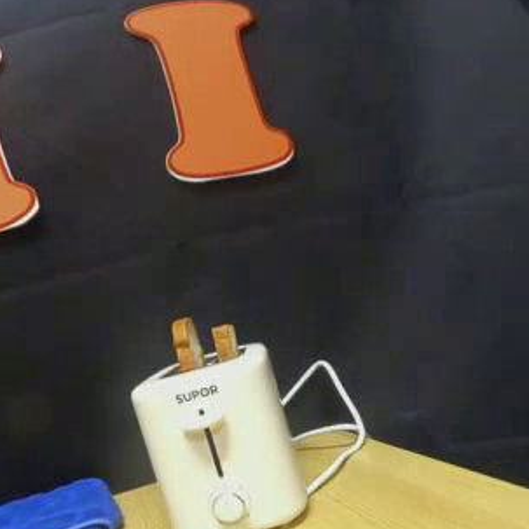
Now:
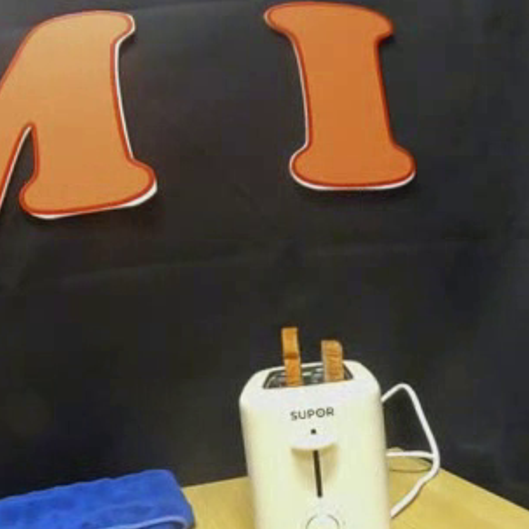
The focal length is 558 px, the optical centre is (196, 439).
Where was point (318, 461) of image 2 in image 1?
[212, 441]
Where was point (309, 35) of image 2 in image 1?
[170, 35]
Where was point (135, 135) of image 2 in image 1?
[12, 158]
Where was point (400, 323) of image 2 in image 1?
[303, 302]
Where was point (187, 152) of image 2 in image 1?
[66, 166]
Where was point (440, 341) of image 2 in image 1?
[349, 314]
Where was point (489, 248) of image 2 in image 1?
[383, 215]
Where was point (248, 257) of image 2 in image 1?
[139, 259]
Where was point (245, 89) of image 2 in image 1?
[115, 97]
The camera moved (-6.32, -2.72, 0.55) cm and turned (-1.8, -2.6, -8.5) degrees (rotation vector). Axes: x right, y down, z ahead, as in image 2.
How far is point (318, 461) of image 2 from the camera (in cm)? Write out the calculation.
In image 1: (212, 441)
Lens distortion: small
With the camera's turn undone = (212, 441) rotated by (1.8, 2.6, 8.5) degrees = (238, 428)
Parallax in x = 238 - 318 = -80 px
Pixels from centre = 238 - 196 = 42 px
Depth = (focal length * move right - pixels from centre * move ahead) / parallax = (558 * (-6.32) - 42 * 0.55) / (-80) = (-3526.56 - 23.1) / (-80) = -3549.66 / (-80) = 44.4 cm
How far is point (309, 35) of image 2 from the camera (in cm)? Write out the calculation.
In image 1: (170, 35)
Lens distortion: too large to triangulate
Depth ~ 51.5 cm
